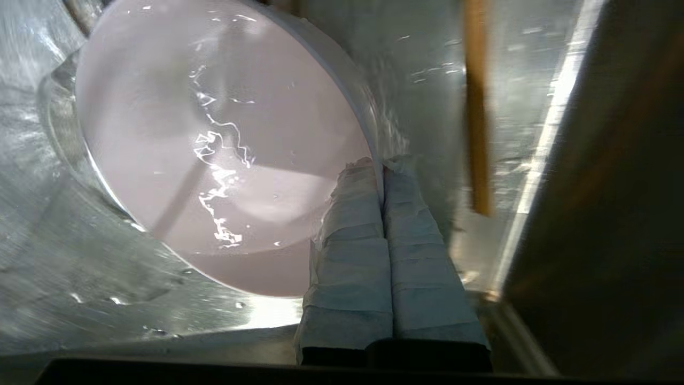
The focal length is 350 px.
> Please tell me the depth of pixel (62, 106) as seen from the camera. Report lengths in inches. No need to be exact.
8
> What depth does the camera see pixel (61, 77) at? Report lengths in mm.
192
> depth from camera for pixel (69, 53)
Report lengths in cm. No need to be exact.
19
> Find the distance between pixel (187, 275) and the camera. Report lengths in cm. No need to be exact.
27
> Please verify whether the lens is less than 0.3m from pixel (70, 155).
yes
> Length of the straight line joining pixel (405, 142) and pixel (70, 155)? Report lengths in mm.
218
